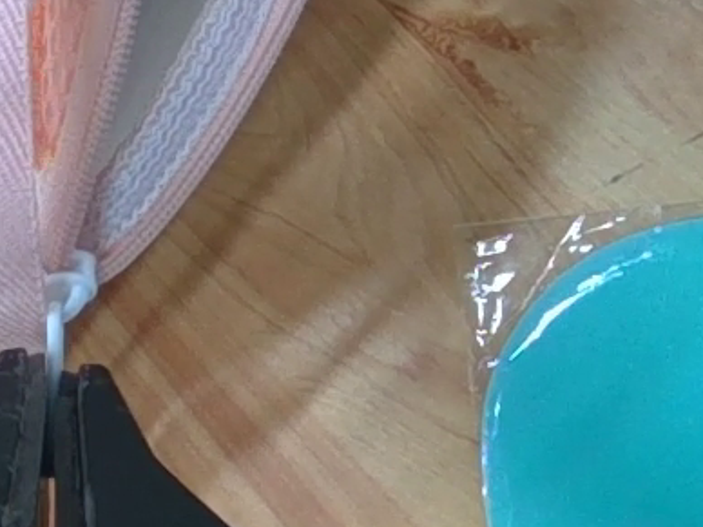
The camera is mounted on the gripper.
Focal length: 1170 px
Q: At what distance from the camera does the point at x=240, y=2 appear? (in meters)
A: 0.140 m
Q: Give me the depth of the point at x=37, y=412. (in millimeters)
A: 120 mm
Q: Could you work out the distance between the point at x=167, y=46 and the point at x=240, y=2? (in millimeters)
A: 12 mm
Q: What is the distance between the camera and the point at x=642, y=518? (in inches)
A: 7.4 in
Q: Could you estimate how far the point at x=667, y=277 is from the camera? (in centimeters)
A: 18.5 cm
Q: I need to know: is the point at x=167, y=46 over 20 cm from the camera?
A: No
